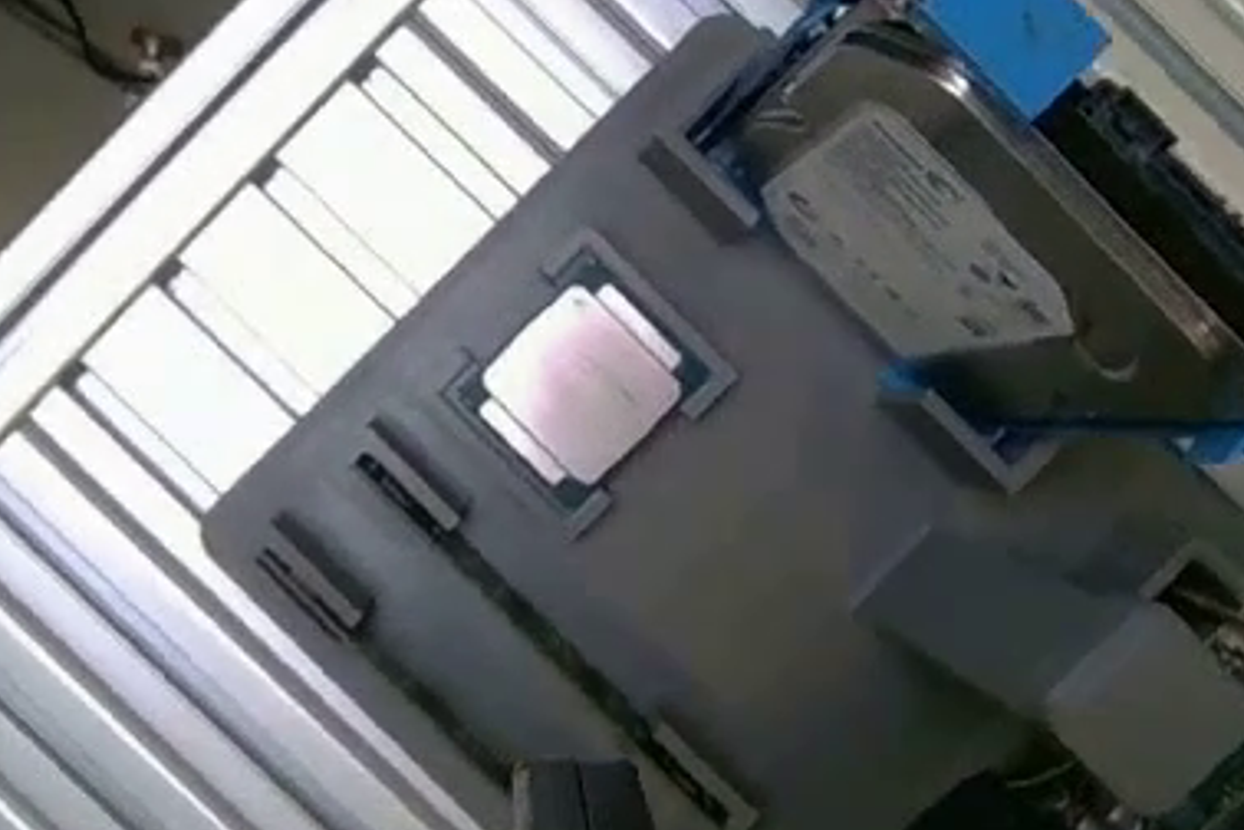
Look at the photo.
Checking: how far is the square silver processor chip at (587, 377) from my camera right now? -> It's roughly 34.1 cm from the lens.
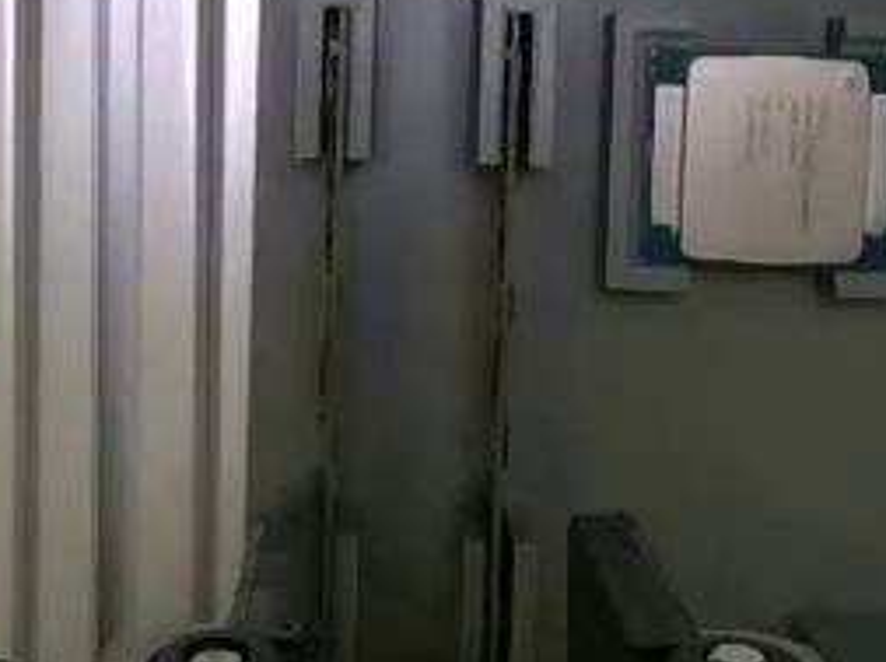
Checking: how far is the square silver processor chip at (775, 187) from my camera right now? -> It's roughly 27.9 cm from the lens.
